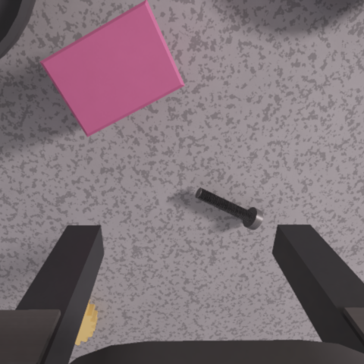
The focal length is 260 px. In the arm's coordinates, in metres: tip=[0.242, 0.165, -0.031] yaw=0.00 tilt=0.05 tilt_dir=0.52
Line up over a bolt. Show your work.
Bolt: at (248, 216)
Spot straight below the gripper: (175, 180)
Offset right in the picture ≈ 0.049 m
Offset up in the picture ≈ -0.023 m
Picture right, in the arm's axes = (cos(yaw), sin(yaw)) = (cos(0.00), sin(0.00)) = (1.000, 0.000)
Picture up, in the arm's axes = (-sin(yaw), cos(yaw)) = (0.000, 1.000)
Move = offset right * picture right + offset up * picture up = 0.049 * (1.000, 0.000) + (-0.023) * (0.000, 1.000) = (0.049, -0.023) m
New position = tip + move = (0.242, 0.165) + (0.049, -0.023) = (0.291, 0.142) m
Distance to move = sqrt(0.049^2 + (-0.023)^2) = 0.054 m
Lined up already (within 0.02 m)? 0.054 >= 0.02, so no
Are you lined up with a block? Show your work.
Block: at (115, 70)
Spot straight below the gripper: (175, 180)
Offset right in the picture ≈ -0.029 m
Offset up in the picture ≈ 0.067 m
Picture right, in the arm's axes = (cos(yaw), sin(yaw)) = (cos(0.00), sin(0.00)) = (1.000, 0.000)
Picture up, in the arm's axes = (-sin(yaw), cos(yaw)) = (0.000, 1.000)
Move = offset right * picture right + offset up * picture up = -0.029 * (1.000, 0.000) + 0.067 * (0.000, 1.000) = (-0.029, 0.067) m
New position = tip + move = (0.242, 0.165) + (-0.029, 0.067) = (0.213, 0.232) m
Distance to move = sqrt((-0.029)^2 + 0.067^2) = 0.073 m
Lined up (within 0.02 m)? 0.073 >= 0.02, so no
